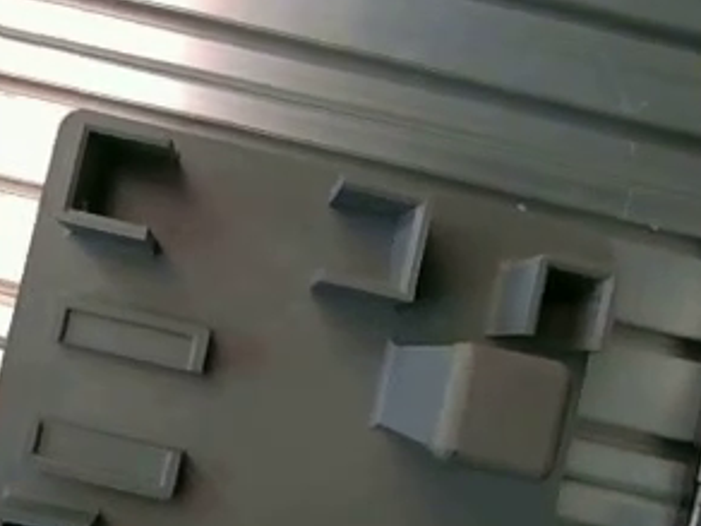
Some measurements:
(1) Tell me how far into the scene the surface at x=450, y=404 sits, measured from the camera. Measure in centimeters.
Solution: I'd say 22.9 centimeters.
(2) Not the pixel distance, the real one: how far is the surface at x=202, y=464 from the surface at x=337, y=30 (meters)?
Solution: Looks like 0.176 meters.
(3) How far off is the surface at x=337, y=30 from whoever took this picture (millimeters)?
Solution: Looks like 380 millimeters.
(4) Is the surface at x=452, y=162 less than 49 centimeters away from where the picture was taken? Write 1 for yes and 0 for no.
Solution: 1
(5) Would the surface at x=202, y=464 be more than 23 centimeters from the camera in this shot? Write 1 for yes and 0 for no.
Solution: 1
